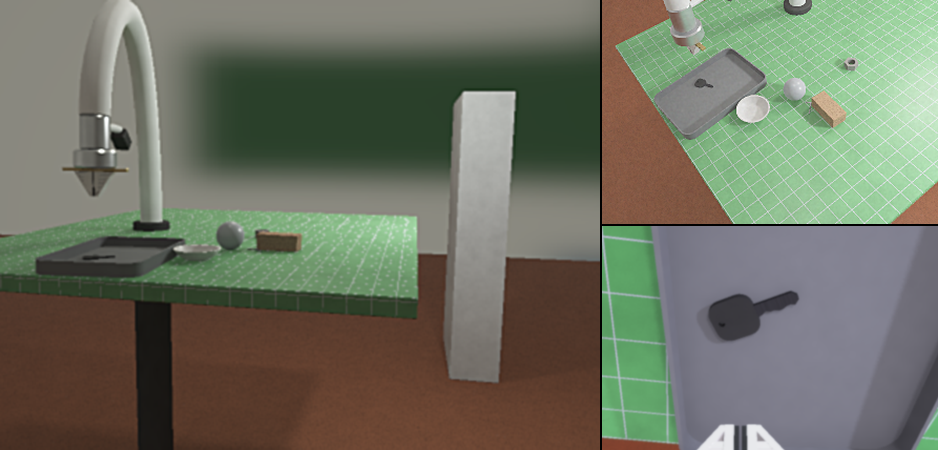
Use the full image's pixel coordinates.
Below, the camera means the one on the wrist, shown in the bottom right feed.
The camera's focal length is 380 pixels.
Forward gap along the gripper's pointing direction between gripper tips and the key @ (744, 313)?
4.2 in
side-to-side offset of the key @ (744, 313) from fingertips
0.1 in to the right
